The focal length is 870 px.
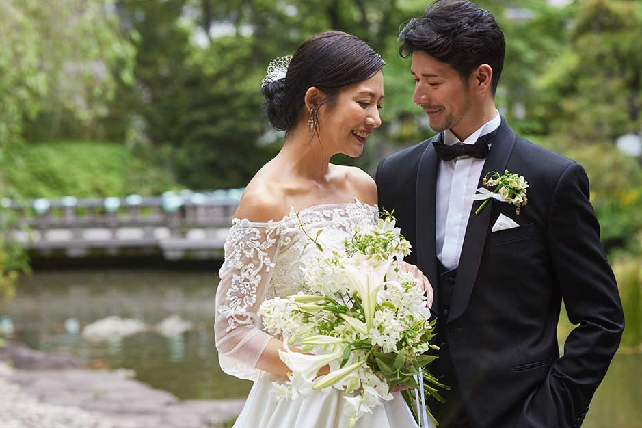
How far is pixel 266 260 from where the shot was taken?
262 cm

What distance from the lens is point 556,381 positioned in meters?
2.45

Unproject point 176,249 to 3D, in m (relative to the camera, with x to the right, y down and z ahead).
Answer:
(-3.16, 0.77, 18.93)

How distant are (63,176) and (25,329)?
12.5 meters

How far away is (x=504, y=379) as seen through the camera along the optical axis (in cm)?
249

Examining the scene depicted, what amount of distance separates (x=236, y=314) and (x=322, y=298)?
41 cm

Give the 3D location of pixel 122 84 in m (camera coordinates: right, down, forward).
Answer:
(-6.35, -4.14, 27.74)

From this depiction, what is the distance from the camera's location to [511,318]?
8.16 feet

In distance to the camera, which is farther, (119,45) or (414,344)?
(119,45)

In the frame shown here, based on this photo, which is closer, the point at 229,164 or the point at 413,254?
the point at 413,254

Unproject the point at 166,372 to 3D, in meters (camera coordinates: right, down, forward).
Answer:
(-1.74, 1.79, 9.80)

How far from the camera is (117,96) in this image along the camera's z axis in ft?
90.0

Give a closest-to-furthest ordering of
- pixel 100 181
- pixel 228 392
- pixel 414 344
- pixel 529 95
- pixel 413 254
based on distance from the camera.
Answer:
pixel 414 344 → pixel 413 254 → pixel 228 392 → pixel 529 95 → pixel 100 181

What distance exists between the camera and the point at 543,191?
8.23ft

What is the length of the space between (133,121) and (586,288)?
2711 cm

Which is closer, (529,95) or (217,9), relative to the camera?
(529,95)

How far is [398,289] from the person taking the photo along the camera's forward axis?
2212 millimetres

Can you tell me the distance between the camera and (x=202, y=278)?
1817 cm

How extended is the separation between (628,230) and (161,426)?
39.3ft

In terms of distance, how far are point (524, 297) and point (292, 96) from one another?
3.15 feet

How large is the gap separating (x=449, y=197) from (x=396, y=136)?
22098mm

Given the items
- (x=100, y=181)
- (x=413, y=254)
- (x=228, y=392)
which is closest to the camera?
(x=413, y=254)

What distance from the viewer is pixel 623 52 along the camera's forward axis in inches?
625
